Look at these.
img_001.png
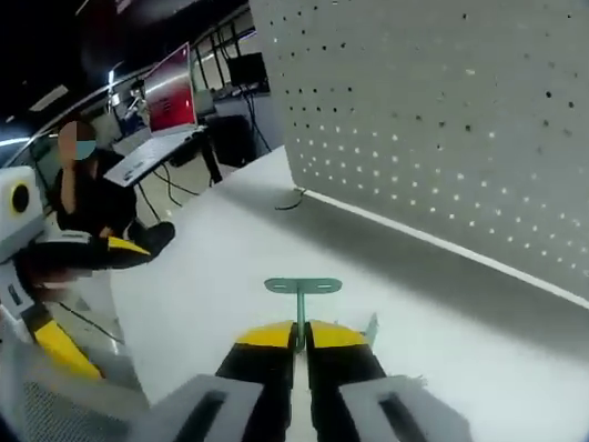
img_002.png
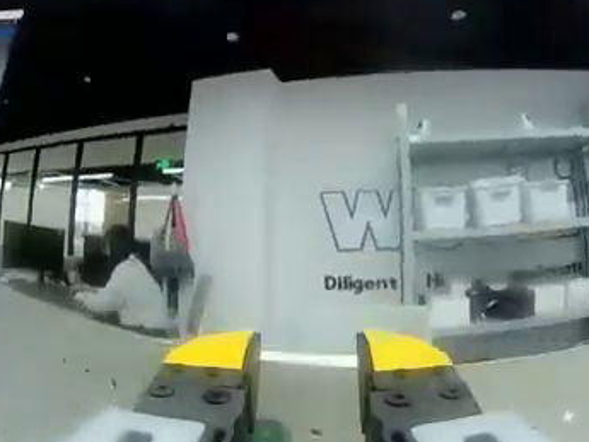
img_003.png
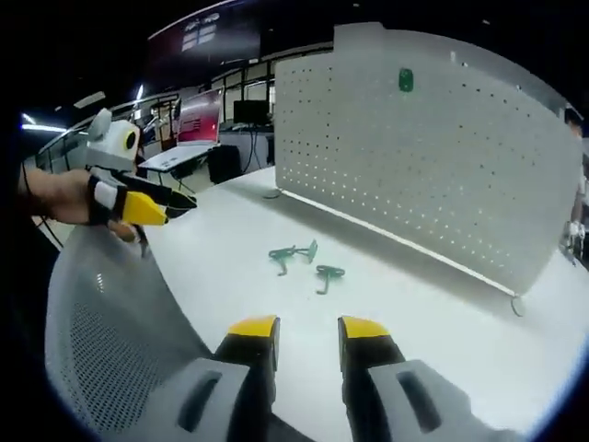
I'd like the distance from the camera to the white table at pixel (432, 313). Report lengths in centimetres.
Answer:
22.7 centimeters.
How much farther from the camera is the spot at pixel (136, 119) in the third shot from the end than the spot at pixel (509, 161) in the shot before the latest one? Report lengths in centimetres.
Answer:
111.2 centimeters.
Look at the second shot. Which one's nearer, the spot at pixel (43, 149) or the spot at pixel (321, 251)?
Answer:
The spot at pixel (321, 251).
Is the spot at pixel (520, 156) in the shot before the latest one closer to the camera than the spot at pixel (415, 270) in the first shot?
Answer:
No.
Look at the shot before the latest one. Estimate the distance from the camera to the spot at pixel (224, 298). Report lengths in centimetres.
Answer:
262.6 centimeters.
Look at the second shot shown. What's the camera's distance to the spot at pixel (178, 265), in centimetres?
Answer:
254.2 centimeters.
